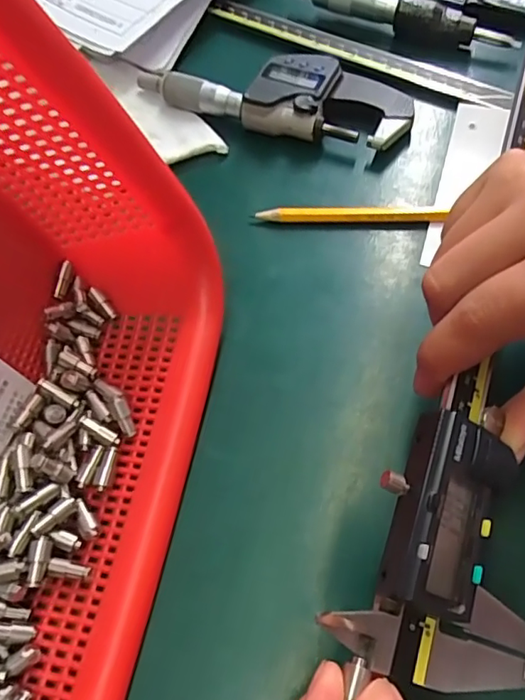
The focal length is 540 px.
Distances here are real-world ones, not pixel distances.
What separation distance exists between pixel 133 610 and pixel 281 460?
0.081m

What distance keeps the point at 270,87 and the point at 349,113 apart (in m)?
0.048

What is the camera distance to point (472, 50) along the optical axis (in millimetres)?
337

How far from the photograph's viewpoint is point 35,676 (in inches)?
8.55

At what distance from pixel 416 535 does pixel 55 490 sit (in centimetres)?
15.4

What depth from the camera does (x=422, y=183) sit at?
0.299 m

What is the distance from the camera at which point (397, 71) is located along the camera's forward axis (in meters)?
0.329

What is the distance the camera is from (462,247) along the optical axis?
0.172 meters

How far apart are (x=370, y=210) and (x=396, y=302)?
0.054 meters

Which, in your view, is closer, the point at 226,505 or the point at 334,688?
the point at 334,688

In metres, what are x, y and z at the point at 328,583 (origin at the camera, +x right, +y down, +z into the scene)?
(0.029, 0.096, 0.219)

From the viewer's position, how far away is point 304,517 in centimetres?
23.2

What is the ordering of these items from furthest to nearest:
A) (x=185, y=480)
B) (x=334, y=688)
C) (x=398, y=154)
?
1. (x=398, y=154)
2. (x=185, y=480)
3. (x=334, y=688)

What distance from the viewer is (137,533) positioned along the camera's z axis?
231mm

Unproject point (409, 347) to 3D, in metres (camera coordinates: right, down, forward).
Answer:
(0.073, -0.001, 0.255)

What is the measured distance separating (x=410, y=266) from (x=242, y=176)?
4.48 inches

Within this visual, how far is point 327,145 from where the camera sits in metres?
0.321

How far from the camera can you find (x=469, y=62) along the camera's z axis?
0.340 meters

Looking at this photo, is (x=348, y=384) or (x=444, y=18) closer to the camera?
(x=348, y=384)

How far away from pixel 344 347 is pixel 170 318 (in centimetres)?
8.4

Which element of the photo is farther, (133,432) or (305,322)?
(305,322)

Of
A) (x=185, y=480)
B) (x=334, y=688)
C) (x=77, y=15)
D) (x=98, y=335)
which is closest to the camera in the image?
(x=334, y=688)

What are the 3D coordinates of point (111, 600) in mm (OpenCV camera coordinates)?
(-57, 99, 222)
